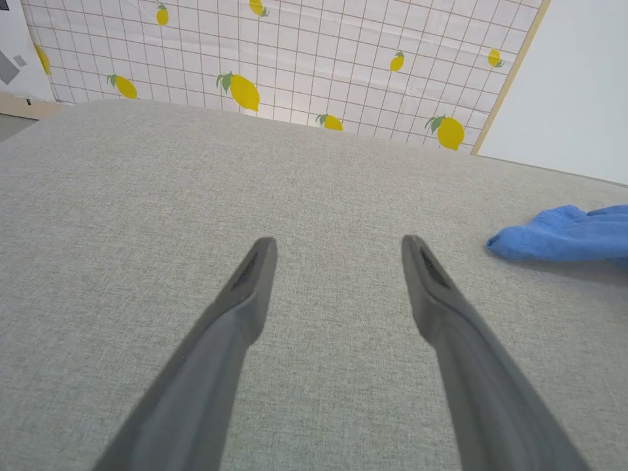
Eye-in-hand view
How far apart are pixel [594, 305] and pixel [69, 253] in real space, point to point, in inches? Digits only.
14.1
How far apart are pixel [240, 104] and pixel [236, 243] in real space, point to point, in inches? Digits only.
27.4
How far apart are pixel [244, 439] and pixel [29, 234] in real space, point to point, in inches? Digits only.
7.8
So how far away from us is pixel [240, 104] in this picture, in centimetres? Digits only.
81.6
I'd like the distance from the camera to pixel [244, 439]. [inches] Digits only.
5.7
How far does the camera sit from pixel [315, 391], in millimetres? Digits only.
161
